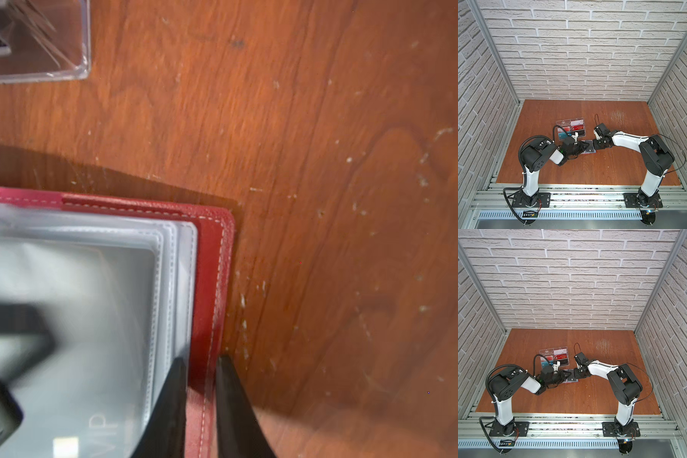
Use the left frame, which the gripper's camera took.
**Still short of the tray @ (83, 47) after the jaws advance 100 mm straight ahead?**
No.

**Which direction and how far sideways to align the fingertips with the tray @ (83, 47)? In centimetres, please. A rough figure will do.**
4 cm left, roughly.

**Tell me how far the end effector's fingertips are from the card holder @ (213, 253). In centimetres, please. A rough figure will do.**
About 4 cm.

